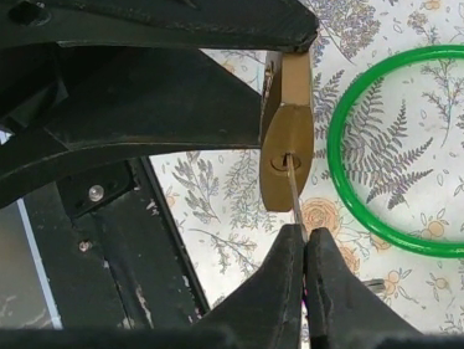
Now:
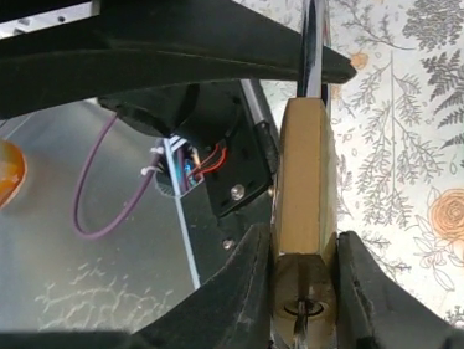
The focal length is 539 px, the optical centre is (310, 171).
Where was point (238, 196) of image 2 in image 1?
[97, 197]
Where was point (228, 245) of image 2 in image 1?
[86, 247]
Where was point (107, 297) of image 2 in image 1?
out of view
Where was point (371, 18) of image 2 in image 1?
hidden
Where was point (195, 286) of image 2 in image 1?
[43, 290]
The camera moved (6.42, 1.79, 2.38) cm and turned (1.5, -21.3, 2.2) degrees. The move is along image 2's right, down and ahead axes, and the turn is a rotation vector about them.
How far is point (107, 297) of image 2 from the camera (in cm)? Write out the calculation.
Match in image 1: out of view, so can't triangulate
Estimated depth ≈ 58.2 cm
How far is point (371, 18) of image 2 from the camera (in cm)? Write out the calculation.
Match in image 1: hidden, so can't triangulate
Estimated depth ≈ 49.9 cm
